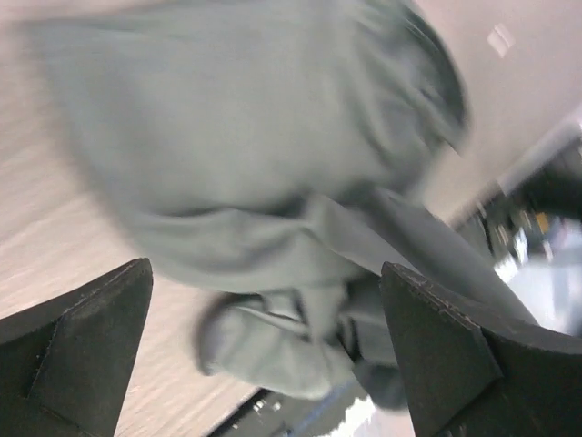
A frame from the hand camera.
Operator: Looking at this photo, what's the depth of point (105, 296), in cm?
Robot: 10.4 centimetres
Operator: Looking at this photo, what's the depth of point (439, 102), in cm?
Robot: 35.1 centimetres
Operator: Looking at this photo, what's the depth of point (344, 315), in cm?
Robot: 34.8 centimetres
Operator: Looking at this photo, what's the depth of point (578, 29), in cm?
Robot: 47.3 centimetres
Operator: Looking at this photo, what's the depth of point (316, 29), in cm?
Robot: 28.8 centimetres
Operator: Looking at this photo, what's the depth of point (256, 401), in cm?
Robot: 35.5 centimetres
